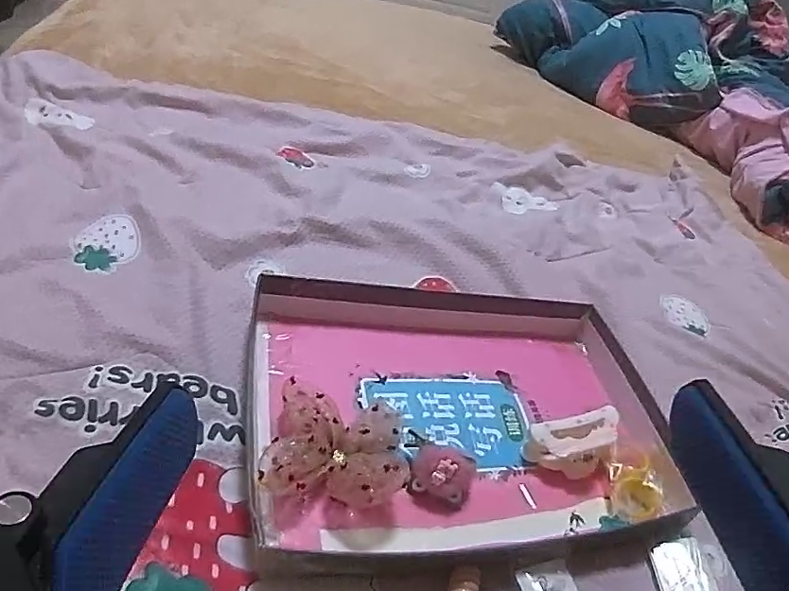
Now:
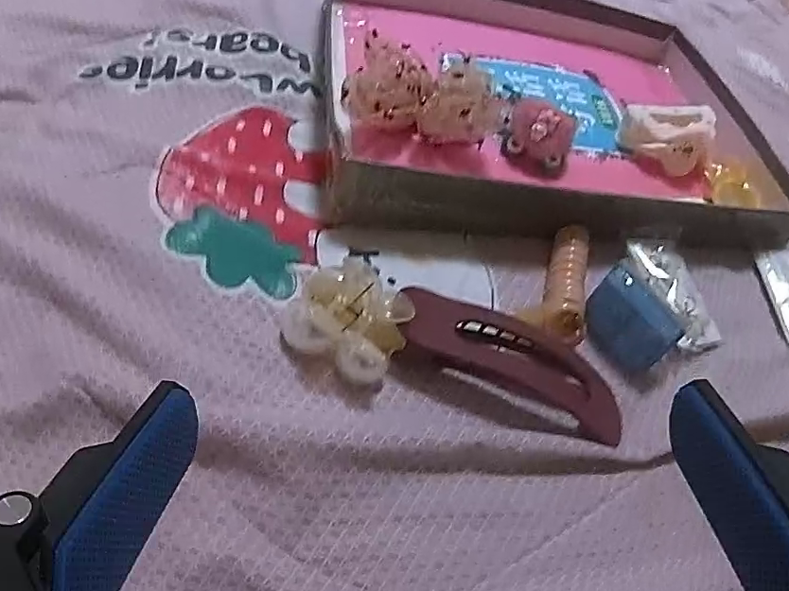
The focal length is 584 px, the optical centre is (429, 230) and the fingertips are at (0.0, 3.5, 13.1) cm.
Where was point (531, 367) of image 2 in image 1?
out of view
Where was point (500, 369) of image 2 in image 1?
out of view
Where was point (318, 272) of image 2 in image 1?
out of view
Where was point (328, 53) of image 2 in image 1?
[253, 389]
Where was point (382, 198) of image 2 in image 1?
[299, 561]
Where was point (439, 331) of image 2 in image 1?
out of view
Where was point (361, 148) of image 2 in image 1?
[279, 523]
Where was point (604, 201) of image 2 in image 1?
[494, 549]
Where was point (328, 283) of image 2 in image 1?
out of view
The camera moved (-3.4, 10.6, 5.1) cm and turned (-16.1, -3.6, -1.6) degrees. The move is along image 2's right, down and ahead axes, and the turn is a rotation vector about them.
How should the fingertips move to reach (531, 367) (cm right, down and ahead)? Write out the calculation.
Match in image 1: out of view, so can't triangulate
Estimated depth ≈ 21.6 cm
Right of the camera ≈ 3.9 cm
Down from the camera ≈ 5.2 cm
Offset = (right, down, depth) − fingertips = (3.9, 5.2, 21.6) − (0.0, 3.5, 13.1) = (3.9, 1.7, 8.5) cm
If I closed now, would that point be between the fingertips? no
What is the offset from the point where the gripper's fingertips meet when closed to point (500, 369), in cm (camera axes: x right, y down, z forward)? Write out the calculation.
Match in image 1: out of view, so can't triangulate
Estimated depth ≈ 20.9 cm
Right of the camera = (x − centre x) × depth / focal length = (500 − 429) × 20.9 / 584 = 2.5 cm
Down from the camera = (y − centre y) × depth / focal length = (369 − 230) × 20.9 / 584 = 5.0 cm
Offset = (right, down, depth) − fingertips = (2.5, 5.0, 20.9) − (0.0, 3.5, 13.1) = (2.5, 1.5, 7.8) cm
If I closed now, would that point be between the fingertips? no
